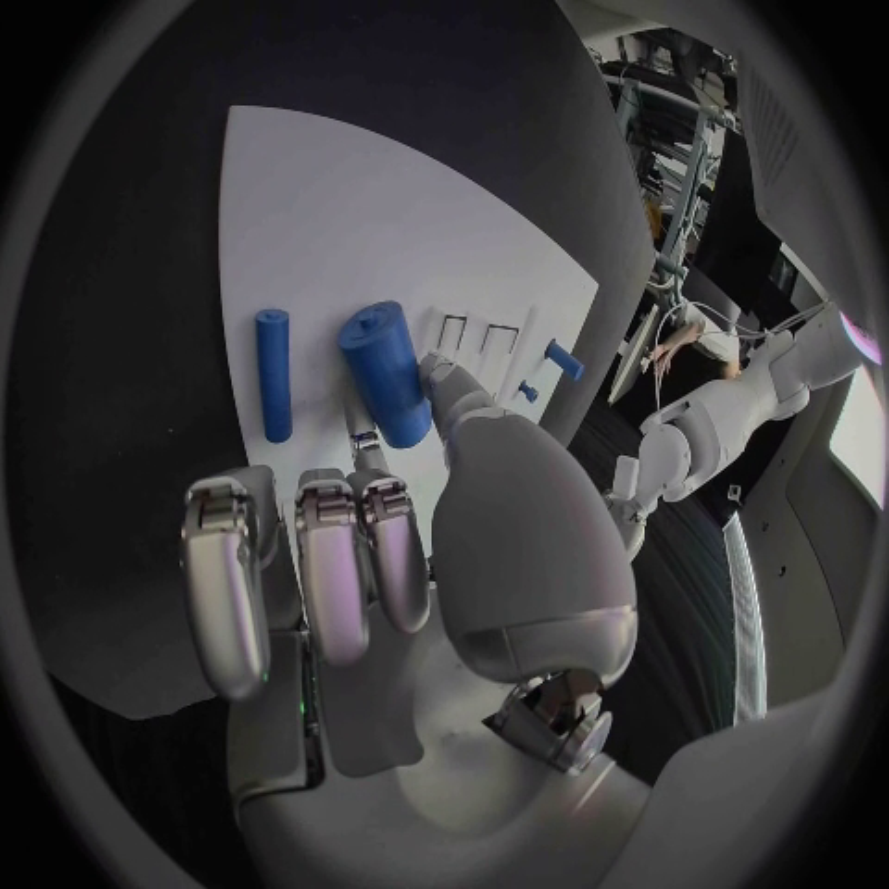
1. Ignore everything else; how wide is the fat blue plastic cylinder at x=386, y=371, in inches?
roughly 1.3 in
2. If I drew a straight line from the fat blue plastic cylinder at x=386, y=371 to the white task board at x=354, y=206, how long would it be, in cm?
About 6.4 cm apart.
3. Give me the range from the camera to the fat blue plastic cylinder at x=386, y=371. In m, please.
I'd say 0.115 m.
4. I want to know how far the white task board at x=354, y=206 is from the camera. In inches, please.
About 3.4 in.
